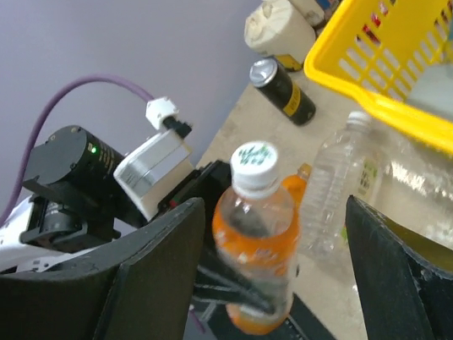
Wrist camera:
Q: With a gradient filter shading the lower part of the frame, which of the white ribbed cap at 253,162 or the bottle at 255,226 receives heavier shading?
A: the bottle
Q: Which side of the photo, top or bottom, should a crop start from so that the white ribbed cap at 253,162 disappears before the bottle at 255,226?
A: top
